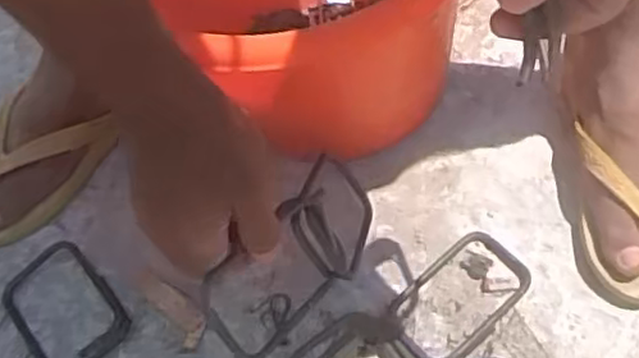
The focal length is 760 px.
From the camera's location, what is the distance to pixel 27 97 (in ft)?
2.187

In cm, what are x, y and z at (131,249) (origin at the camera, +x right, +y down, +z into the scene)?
(-14.2, 5.4, 63.1)

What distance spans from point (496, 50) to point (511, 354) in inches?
11.25

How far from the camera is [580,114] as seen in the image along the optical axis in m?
0.561

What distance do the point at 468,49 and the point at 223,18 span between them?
0.216 m

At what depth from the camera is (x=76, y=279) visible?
62.4 cm

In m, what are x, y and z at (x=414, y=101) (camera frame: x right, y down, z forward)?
(0.075, -0.061, 0.596)

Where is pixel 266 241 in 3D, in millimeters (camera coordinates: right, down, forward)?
(-28, 35, 453)

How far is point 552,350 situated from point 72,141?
40.8cm

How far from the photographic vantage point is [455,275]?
55.7 cm

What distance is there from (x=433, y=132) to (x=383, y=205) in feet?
0.266

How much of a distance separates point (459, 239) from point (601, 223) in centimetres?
10.7

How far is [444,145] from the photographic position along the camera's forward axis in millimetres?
624

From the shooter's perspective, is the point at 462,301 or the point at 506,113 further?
the point at 506,113

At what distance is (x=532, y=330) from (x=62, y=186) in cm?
38.7

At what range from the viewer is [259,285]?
586mm

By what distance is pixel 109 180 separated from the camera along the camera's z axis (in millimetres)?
666

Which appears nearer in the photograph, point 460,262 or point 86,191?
point 460,262

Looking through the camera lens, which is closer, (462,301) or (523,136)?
(462,301)

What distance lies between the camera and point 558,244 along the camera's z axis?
550mm

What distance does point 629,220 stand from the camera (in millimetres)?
506
